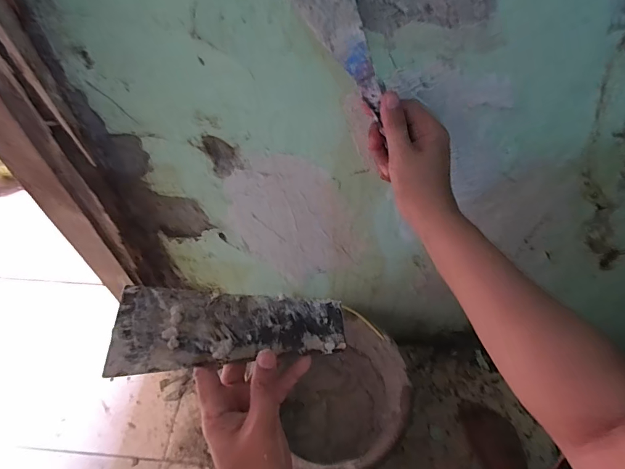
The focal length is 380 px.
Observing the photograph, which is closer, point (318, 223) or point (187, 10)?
point (187, 10)

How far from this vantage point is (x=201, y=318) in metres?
0.361

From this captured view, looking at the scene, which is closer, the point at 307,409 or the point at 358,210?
the point at 358,210

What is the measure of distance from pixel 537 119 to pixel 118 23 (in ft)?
1.468

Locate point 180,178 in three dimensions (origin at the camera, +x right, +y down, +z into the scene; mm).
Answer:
(-184, -78, 536)

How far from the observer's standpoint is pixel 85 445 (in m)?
0.804

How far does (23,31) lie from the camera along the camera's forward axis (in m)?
0.358

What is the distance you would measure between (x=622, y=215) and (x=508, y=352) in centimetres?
30.5

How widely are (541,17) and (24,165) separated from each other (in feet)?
1.880

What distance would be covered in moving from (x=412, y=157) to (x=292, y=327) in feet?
0.652

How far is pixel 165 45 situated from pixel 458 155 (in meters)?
0.348

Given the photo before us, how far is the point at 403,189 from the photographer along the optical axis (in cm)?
37.5

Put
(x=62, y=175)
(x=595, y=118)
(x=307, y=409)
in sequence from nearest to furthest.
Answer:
1. (x=595, y=118)
2. (x=62, y=175)
3. (x=307, y=409)

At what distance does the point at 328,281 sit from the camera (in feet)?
2.412

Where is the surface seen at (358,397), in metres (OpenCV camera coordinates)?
(0.096, 0.339, 0.803)

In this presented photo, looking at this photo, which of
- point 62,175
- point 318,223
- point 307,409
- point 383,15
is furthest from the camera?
point 307,409

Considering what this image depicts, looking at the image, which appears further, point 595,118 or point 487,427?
point 487,427

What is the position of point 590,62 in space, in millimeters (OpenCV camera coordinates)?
(265, -164, 367)

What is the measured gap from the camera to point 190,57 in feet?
1.317

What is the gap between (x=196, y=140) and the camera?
484 mm

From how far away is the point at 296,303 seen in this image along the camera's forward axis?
15.20 inches

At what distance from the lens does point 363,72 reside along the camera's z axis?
0.374 meters

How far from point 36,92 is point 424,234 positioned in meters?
0.419
